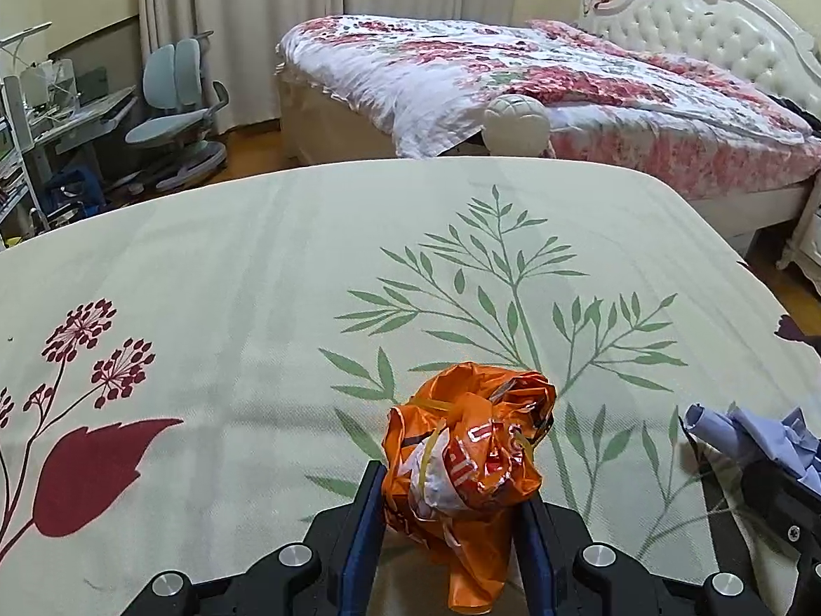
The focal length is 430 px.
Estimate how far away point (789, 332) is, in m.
0.209
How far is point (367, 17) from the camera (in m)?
1.448
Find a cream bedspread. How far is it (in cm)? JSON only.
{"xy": [224, 309], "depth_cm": 19.1}
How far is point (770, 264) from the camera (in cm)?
147.9
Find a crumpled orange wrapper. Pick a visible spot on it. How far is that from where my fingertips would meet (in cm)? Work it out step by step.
Where the fingertips would meet: at (449, 481), depth ~ 13.1 cm
Crumpled orange wrapper: at (466, 456), depth ~ 8.7 cm
Forward = object depth - fingertip depth = 8.7 - 13.1 = -4.4 cm
Right of the fingertips ~ 0.4 cm
Down from the fingertips ~ -1.7 cm
Straight-line distance = sqrt(forward**2 + right**2 + down**2) = sqrt((-4.4)**2 + 0.4**2 + (-1.7)**2) = 4.7 cm
